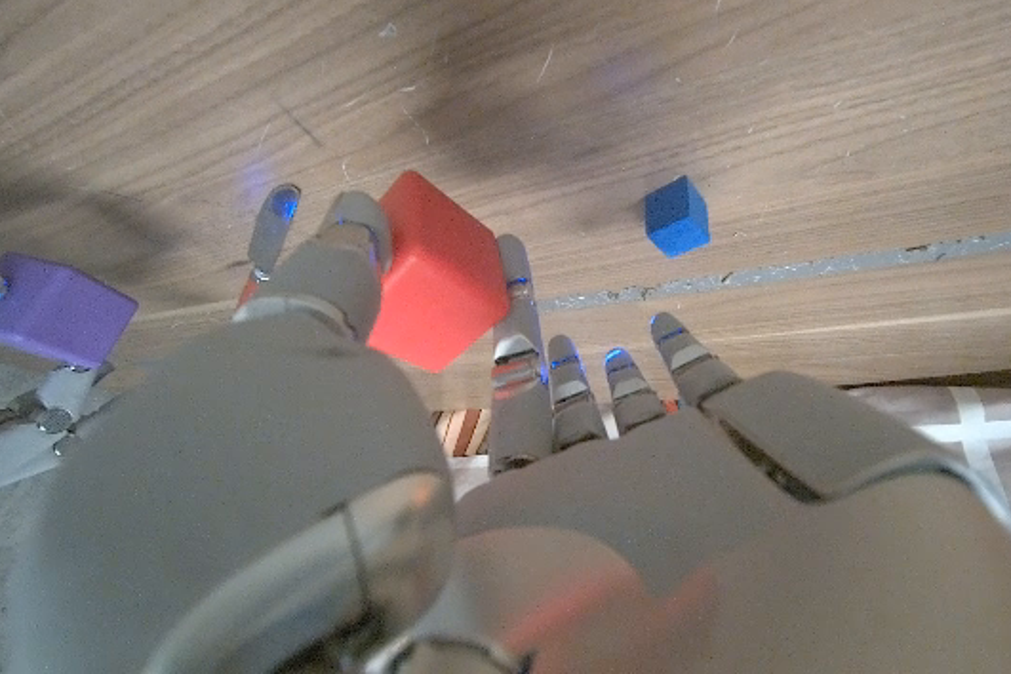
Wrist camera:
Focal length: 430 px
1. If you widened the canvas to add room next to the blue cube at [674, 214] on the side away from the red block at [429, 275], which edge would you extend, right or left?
right
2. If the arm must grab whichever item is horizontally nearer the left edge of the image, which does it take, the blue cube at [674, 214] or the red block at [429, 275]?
the red block
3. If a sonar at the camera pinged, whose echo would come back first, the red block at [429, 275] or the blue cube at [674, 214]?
the red block
